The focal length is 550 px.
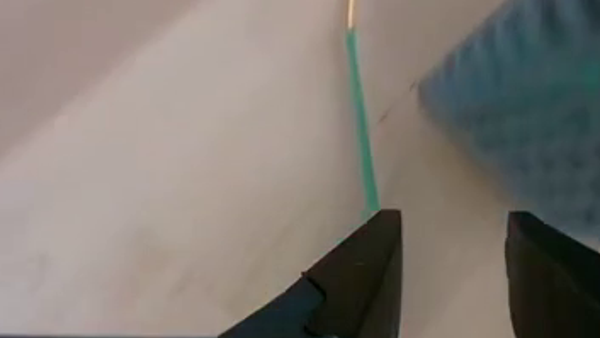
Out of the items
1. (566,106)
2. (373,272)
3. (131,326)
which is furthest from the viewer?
(131,326)

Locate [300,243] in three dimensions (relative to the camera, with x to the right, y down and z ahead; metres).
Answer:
(0.001, 0.026, 0.197)

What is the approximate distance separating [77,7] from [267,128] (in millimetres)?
74

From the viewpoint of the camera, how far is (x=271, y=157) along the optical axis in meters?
0.20

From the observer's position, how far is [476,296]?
0.20 metres

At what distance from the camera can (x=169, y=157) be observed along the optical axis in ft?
0.64

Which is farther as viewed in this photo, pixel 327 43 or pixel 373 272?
pixel 327 43

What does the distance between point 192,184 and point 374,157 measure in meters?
0.06

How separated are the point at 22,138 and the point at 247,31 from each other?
0.262 feet

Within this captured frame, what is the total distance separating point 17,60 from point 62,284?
7.4 centimetres

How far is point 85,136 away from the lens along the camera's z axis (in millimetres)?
192

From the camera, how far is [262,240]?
7.70 inches

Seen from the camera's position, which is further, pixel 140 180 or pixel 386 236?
pixel 140 180

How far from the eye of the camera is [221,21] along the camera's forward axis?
199 millimetres

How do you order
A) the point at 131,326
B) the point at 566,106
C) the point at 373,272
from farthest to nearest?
1. the point at 131,326
2. the point at 566,106
3. the point at 373,272

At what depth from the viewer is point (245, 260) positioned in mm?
195

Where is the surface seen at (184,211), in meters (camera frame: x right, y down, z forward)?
(-0.038, 0.014, 0.194)

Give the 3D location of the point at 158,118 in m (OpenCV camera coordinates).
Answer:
(-0.047, -0.018, 0.195)

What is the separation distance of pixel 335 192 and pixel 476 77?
0.07m

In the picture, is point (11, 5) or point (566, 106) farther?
point (11, 5)

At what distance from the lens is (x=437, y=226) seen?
20.2 cm

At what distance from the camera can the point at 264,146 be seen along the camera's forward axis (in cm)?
19.8
